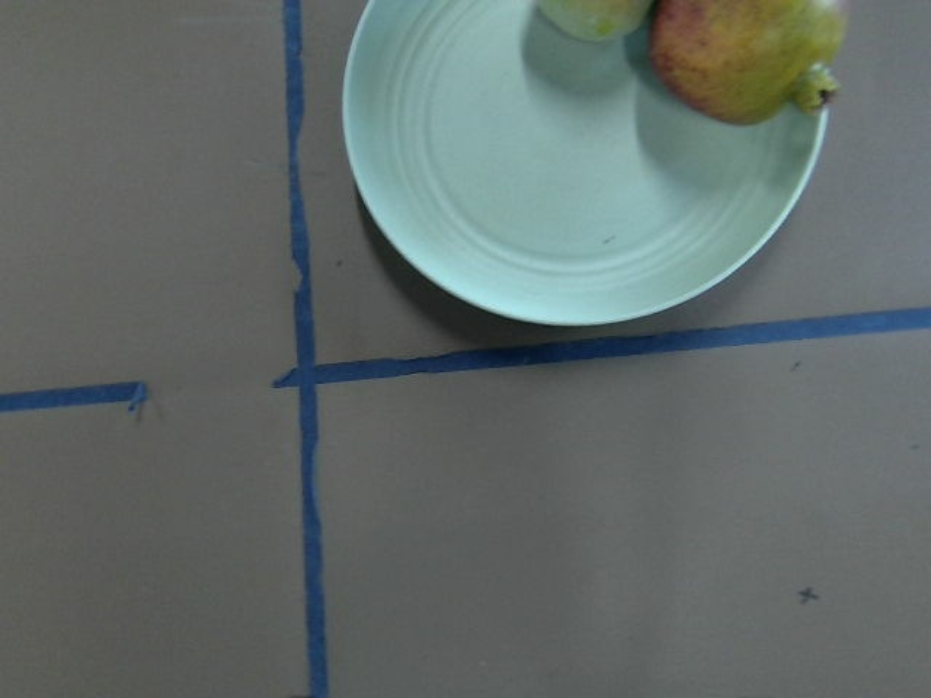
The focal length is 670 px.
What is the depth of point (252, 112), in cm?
37.2
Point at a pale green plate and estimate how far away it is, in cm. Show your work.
Position in the image: (525, 160)
Edge pixels: (343, 110), (776, 228)
Span in pixels = sqrt((776 - 343)^2 + (228 - 110)^2) = 449 px
Physical span ≈ 21.3 cm
Distance from the camera = focal length * physical span / span in pixels = 670 * 21.3 / 449 = 31.8 cm
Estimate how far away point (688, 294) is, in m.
0.305
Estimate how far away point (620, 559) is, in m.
0.329
